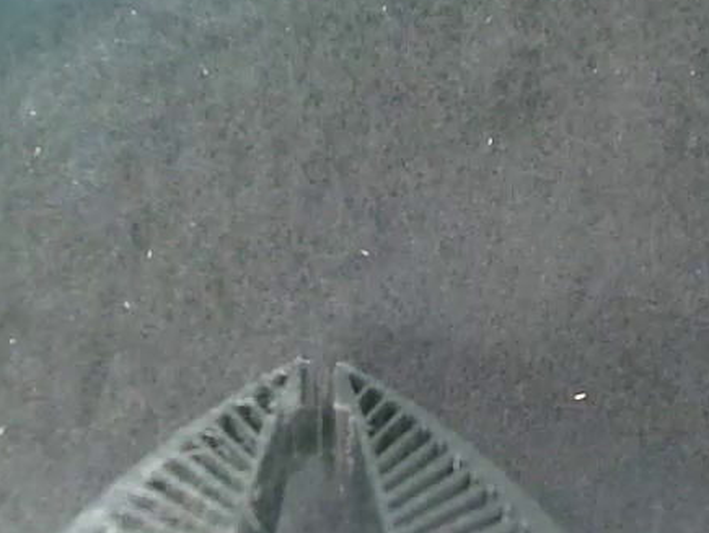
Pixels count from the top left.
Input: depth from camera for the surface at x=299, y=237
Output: I'd estimate 15.7 centimetres.
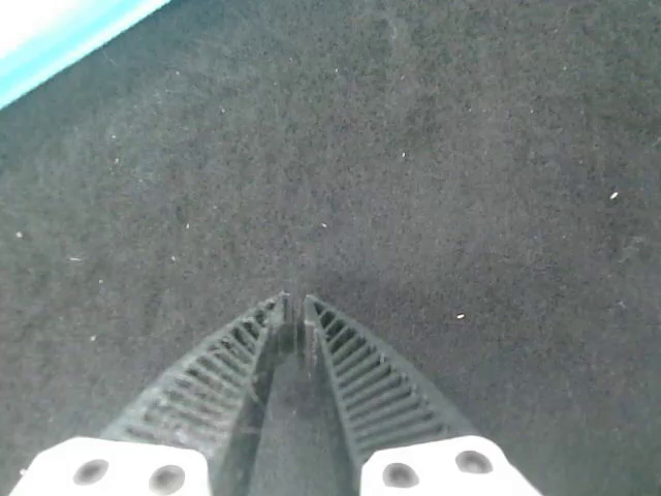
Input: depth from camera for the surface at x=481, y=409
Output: I'd estimate 14.8 centimetres.
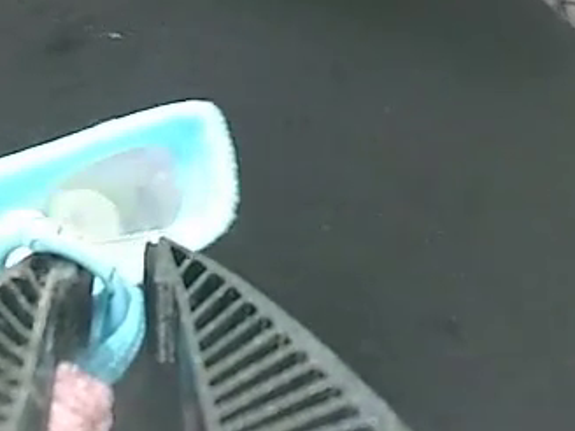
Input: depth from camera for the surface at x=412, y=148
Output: I'd estimate 41.2 centimetres.
